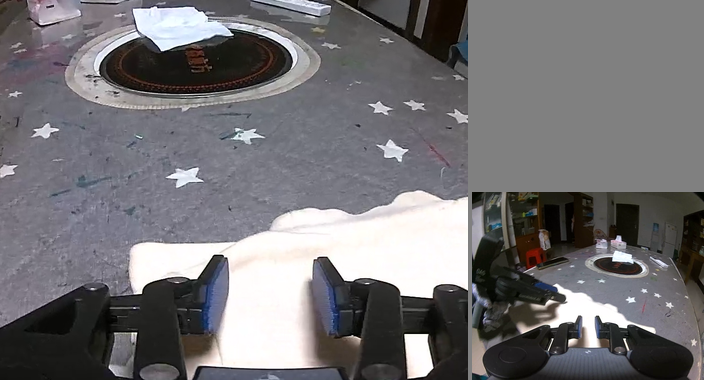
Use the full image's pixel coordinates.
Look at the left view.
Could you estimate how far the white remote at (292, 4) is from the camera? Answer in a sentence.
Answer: Relative to the camera, the white remote at (292, 4) sits at a depth of 62.0 cm.
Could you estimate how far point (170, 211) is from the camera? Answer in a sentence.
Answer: Relative to the camera, point (170, 211) sits at a depth of 24.0 cm.
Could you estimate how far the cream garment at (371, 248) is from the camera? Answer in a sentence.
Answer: Relative to the camera, the cream garment at (371, 248) sits at a depth of 18.3 cm.
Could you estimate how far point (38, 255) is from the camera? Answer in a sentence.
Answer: Relative to the camera, point (38, 255) sits at a depth of 20.8 cm.
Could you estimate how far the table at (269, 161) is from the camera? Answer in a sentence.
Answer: Relative to the camera, the table at (269, 161) sits at a depth of 28.0 cm.
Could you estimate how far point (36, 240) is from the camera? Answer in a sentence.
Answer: Relative to the camera, point (36, 240) sits at a depth of 21.8 cm.
